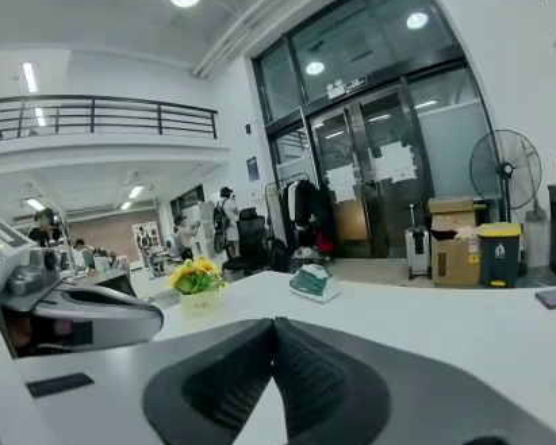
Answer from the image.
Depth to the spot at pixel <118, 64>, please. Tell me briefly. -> It's about 2.78 m away.
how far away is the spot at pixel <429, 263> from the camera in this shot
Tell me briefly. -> Roughly 1.82 m from the viewpoint.
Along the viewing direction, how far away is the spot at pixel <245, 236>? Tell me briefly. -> That's 2.99 m.
